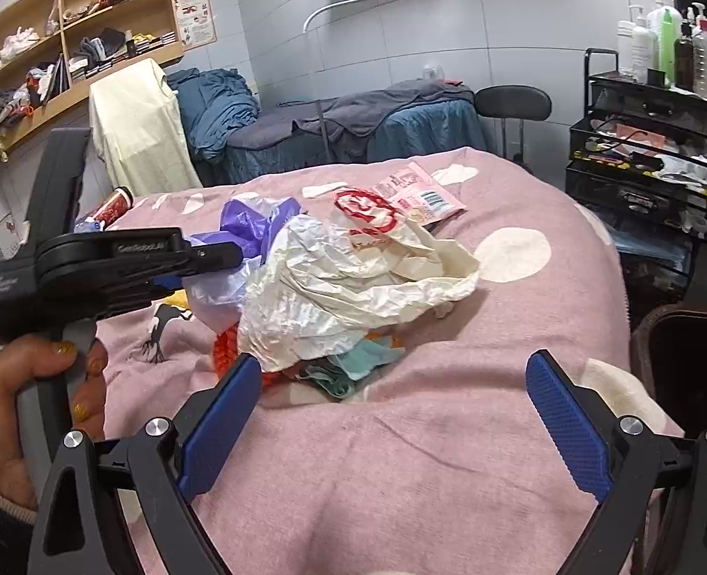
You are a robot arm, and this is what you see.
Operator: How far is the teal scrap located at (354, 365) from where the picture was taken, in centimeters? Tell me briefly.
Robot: Roughly 21.6 cm from the viewpoint.
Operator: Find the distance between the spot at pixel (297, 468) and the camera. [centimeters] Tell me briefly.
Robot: 15.8 cm.
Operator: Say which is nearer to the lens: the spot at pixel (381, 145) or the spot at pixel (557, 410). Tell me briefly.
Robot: Closer: the spot at pixel (557, 410)
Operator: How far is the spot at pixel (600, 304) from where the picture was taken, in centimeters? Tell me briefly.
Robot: Its depth is about 20.7 cm.
